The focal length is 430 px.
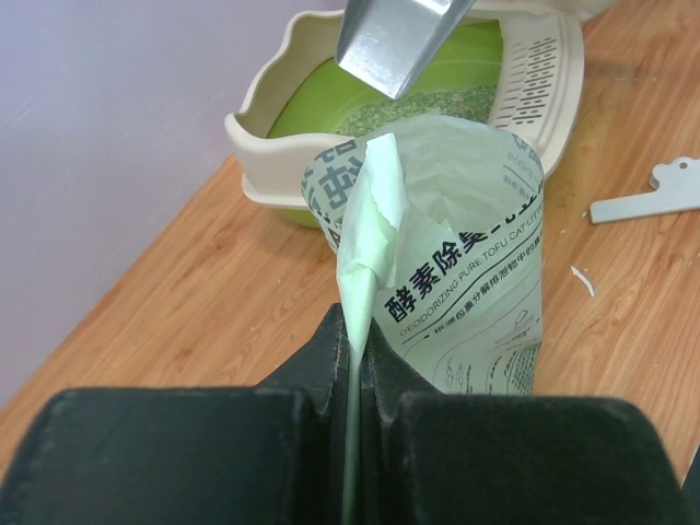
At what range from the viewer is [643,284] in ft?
1.122

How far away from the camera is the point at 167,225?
696mm

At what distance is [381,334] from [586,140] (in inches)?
16.86

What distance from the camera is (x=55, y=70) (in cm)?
52.6

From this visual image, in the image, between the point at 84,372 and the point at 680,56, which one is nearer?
the point at 680,56

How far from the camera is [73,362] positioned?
0.601m

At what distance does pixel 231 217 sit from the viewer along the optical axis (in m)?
0.635

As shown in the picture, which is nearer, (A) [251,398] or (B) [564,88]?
(A) [251,398]

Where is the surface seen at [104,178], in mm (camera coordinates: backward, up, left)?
(-609, 126, 364)

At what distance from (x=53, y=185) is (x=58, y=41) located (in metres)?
0.180

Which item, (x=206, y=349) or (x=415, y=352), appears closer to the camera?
(x=415, y=352)

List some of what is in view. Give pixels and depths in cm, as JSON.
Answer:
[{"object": "bag", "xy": [470, 275], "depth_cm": 18.0}]

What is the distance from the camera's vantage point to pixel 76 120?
1.838ft

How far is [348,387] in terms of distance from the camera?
8.6 centimetres

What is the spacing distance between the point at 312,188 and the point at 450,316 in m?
0.089

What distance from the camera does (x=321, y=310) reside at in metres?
0.467

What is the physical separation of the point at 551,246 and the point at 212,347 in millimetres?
386

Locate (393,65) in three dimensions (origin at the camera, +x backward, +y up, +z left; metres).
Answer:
(-0.285, 0.135, -0.024)
